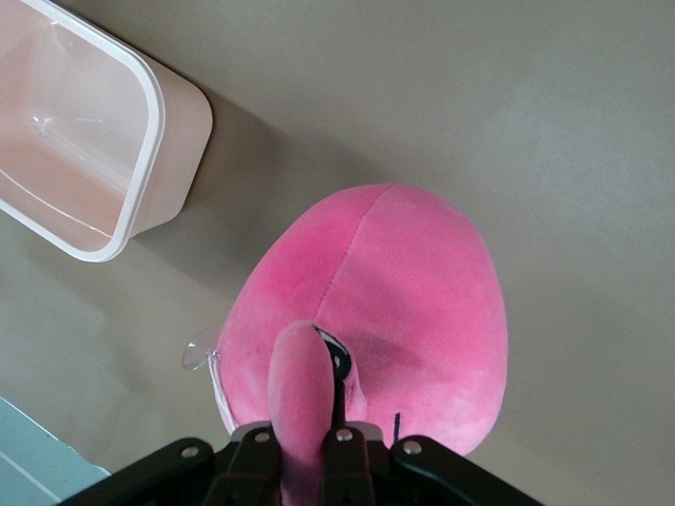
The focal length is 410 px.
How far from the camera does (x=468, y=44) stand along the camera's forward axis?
42.5cm

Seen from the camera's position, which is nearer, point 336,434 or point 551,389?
point 336,434

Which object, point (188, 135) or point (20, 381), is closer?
point (188, 135)

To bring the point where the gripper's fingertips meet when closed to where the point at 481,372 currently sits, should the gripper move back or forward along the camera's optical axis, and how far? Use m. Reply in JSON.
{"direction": "forward", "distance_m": 0.021}

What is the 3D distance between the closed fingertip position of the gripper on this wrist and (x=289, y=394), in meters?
0.04

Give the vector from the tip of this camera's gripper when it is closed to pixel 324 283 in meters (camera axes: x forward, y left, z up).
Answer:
(0.020, -0.004, 0.047)

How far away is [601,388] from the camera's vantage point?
477 mm

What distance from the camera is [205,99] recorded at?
50.2 cm

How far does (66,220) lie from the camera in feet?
1.70

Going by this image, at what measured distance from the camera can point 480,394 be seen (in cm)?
18.3

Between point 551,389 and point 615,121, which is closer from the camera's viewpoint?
point 615,121

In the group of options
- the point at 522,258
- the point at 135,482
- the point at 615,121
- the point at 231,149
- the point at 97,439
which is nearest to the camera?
the point at 135,482

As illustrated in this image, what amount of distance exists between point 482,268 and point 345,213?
7.2 centimetres

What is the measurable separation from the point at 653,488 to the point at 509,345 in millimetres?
243

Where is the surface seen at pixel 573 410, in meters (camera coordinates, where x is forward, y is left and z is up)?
(0.493, -0.284, -0.190)

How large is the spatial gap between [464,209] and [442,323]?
0.31 m

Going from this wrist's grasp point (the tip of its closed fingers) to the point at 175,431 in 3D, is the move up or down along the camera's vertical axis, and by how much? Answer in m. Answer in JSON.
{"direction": "down", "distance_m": 0.246}

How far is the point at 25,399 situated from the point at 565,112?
40.47 inches

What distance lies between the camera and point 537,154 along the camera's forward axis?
434 millimetres

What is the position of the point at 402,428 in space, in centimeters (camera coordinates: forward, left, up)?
(16.8, -2.6, -7.2)

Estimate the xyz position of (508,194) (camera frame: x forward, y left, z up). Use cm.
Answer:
(45.2, -18.8, 6.7)

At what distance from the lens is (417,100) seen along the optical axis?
45.4 cm

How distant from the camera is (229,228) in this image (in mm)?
564

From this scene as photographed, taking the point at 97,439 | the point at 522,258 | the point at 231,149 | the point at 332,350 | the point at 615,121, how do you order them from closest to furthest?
the point at 332,350 < the point at 615,121 < the point at 522,258 < the point at 231,149 < the point at 97,439

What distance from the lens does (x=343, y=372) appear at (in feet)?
0.52

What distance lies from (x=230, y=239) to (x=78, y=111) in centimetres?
28.4

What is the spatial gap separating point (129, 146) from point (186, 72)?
0.13 m
